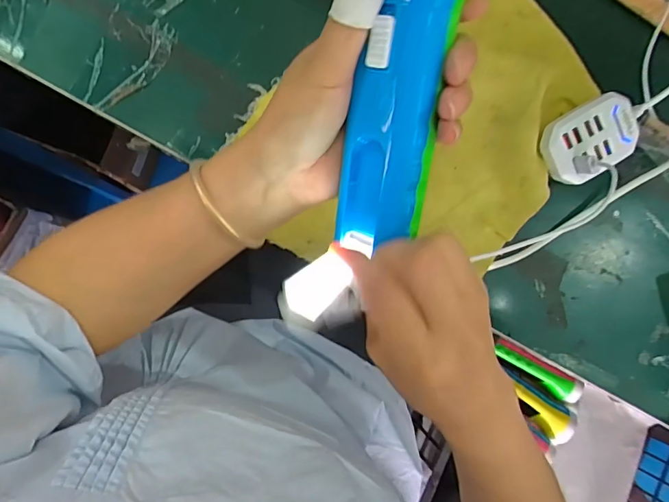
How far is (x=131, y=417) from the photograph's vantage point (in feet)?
0.75

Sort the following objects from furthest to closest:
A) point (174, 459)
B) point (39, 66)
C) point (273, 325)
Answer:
1. point (273, 325)
2. point (39, 66)
3. point (174, 459)

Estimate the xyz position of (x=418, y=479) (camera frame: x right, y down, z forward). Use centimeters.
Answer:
(8.6, 23.5, 45.7)

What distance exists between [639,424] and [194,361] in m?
0.71

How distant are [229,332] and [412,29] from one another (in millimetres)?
295

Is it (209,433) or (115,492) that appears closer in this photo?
(115,492)

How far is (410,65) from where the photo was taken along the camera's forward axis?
0.631 feet

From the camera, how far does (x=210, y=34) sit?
13.00 inches

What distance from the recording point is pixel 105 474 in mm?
189

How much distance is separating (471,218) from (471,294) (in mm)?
166

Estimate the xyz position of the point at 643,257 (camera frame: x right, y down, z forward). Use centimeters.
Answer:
(25.9, 0.5, 37.2)

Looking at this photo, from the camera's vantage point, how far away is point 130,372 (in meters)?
0.35

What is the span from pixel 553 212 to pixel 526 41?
137 millimetres

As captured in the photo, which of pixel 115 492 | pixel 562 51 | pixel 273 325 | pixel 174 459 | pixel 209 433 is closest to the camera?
pixel 115 492

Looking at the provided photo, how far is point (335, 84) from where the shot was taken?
20.0cm

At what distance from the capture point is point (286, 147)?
218 millimetres

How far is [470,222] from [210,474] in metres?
0.25

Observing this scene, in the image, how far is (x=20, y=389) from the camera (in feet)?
0.68

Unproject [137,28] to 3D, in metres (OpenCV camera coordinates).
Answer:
(-0.144, -0.162, 0.323)

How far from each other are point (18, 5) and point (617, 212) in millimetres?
484

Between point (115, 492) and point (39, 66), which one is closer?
point (115, 492)

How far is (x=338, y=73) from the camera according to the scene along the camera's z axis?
198mm

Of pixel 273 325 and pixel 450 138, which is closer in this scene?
pixel 450 138
